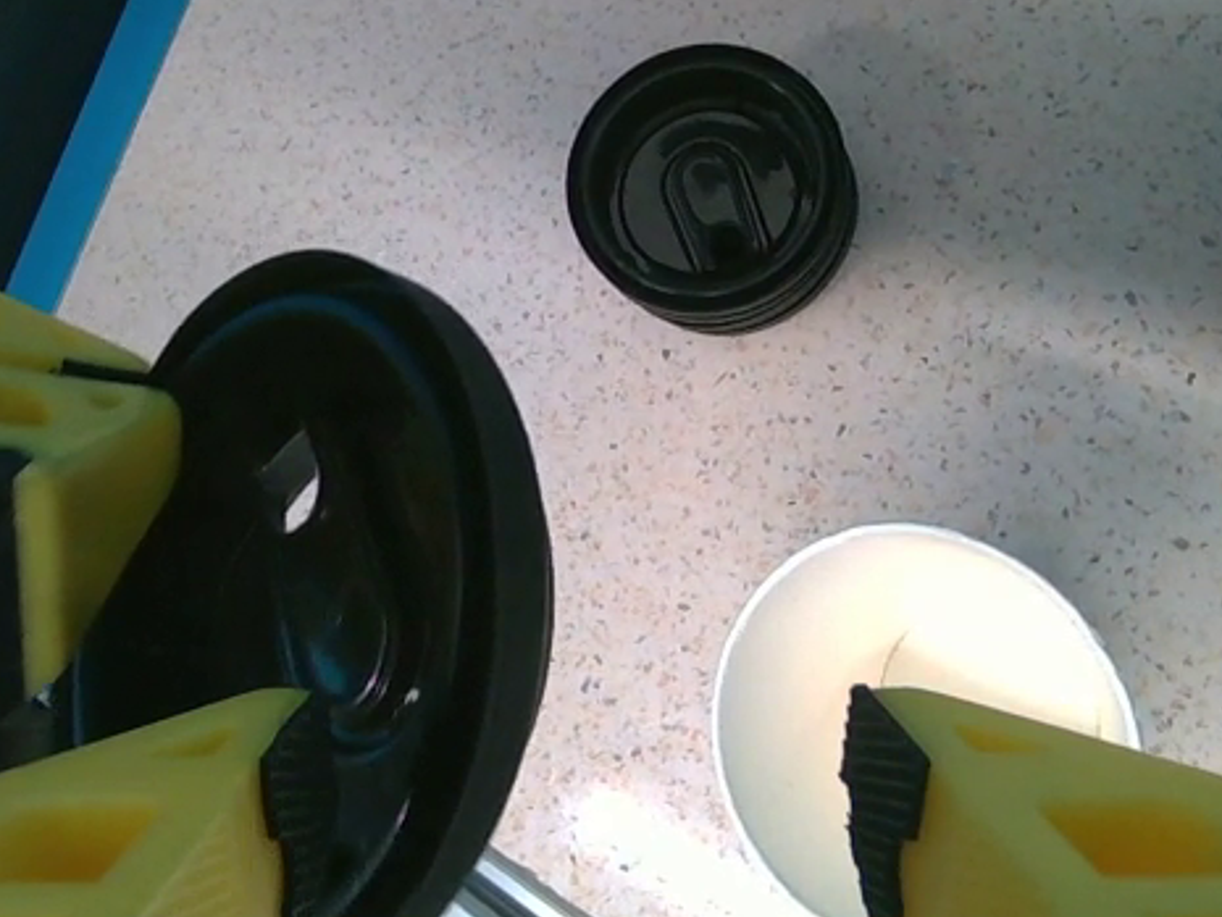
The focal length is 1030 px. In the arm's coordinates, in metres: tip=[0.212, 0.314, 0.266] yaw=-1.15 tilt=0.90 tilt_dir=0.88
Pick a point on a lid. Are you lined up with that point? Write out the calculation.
Lid: at (384, 558)
Where the gripper would land if it went straight down: (1007, 706)
Offset right in the picture ≈ -0.036 m
Offset up in the picture ≈ 0.020 m
Picture right, in the arm's axes = (cos(yaw), sin(yaw)) = (cos(-1.15), sin(-1.15)) = (0.408, -0.913)
Picture up, in the arm's axes = (-sin(yaw), cos(yaw)) = (0.913, 0.408)
Move = offset right × picture right + offset up × picture up = -0.036 × (0.408, -0.913) + 0.020 × (0.913, 0.408) = (0.004, 0.041) m
Goal = tip + move = (0.212, 0.314) + (0.004, 0.041) = (0.216, 0.355) m
Distance to move = √(0.004² + 0.041²) = 0.041 m
Lined up (within 0.02 m)? 0.041 ≥ 0.02, so no
